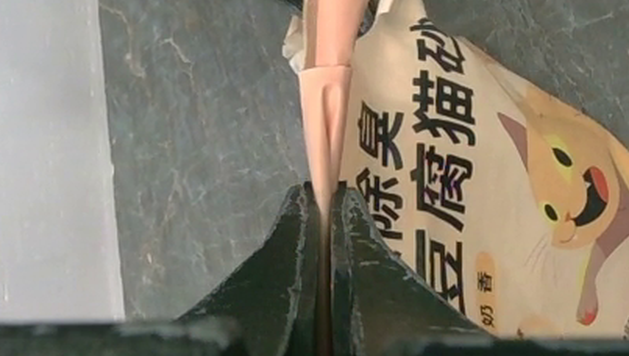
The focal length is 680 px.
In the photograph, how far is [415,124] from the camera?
0.186m

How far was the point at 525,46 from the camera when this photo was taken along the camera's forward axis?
0.378 m

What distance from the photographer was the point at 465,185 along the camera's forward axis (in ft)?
0.648

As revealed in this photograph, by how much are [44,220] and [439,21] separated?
408 mm

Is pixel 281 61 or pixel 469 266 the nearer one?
pixel 469 266

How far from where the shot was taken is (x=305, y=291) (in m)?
0.093

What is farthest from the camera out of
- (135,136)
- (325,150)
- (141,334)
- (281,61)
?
(135,136)

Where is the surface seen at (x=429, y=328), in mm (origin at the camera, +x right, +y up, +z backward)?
(13, -17, -77)

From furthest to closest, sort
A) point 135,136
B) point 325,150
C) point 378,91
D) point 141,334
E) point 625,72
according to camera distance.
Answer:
point 135,136 → point 625,72 → point 378,91 → point 325,150 → point 141,334

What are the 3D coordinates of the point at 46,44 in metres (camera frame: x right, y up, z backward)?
(-0.255, 0.127, -0.639)

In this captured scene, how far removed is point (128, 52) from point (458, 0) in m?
0.350

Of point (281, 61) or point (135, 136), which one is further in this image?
point (135, 136)

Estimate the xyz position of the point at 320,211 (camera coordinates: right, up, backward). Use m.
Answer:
(0.001, -0.006, -0.129)

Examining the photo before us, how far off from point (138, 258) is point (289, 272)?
1.860 feet

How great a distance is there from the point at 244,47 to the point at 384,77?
1.196 feet

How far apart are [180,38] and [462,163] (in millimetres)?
432

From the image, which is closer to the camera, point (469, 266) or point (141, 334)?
point (141, 334)

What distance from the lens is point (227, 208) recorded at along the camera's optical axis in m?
0.553

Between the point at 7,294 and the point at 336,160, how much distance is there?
1.763 feet

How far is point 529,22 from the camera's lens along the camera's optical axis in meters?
0.375

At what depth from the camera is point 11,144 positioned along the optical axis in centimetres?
60.9

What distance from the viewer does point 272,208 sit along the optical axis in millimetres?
528

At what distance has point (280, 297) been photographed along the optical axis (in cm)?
8.9
